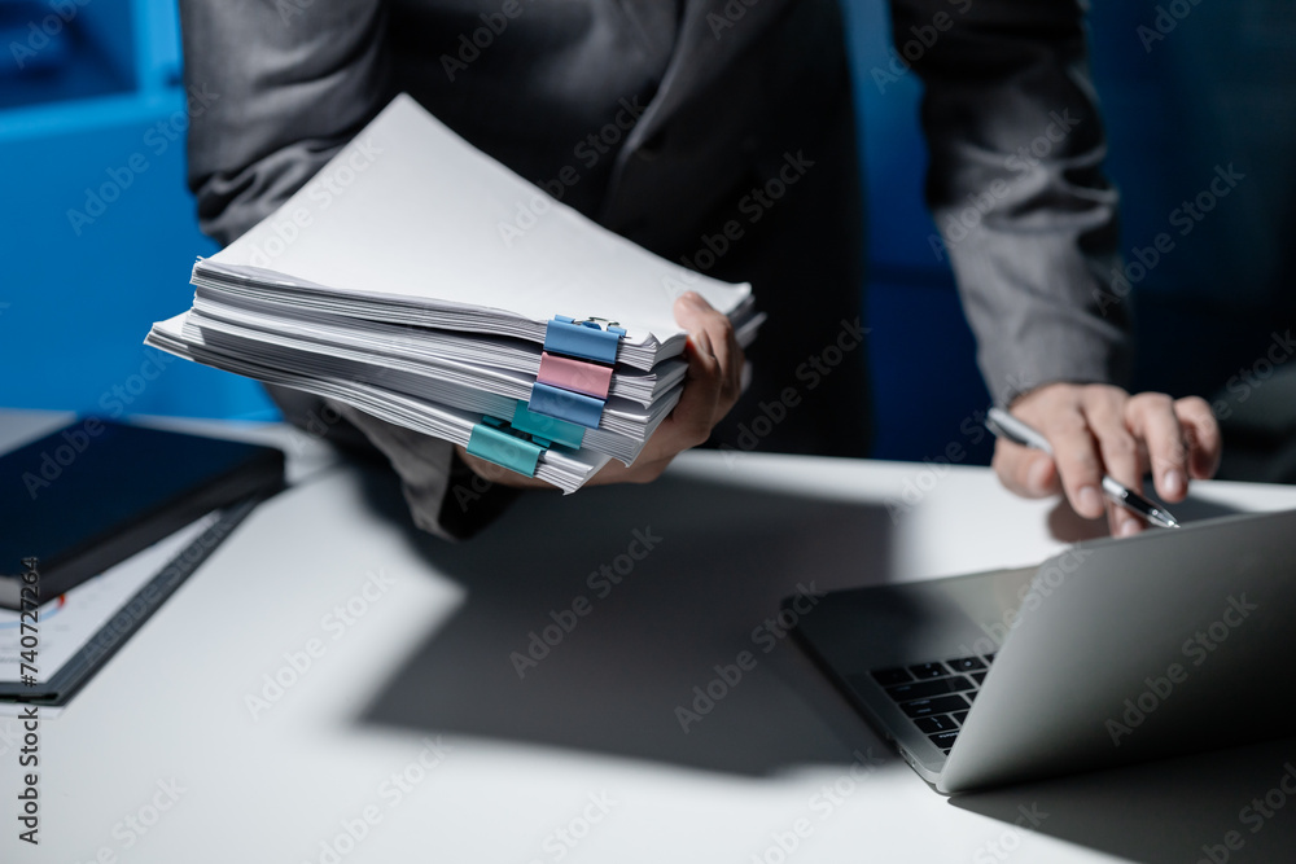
The camera is separated from the spot at pixel (305, 494) by 122 cm.
The range from the camera to the blue binder clip at pixel (583, 338) is 86 cm.
The camera is separated from the spot at pixel (634, 713) by 95 cm.
The estimated depth of the spot at pixel (332, 227) from the camera is 95 cm.
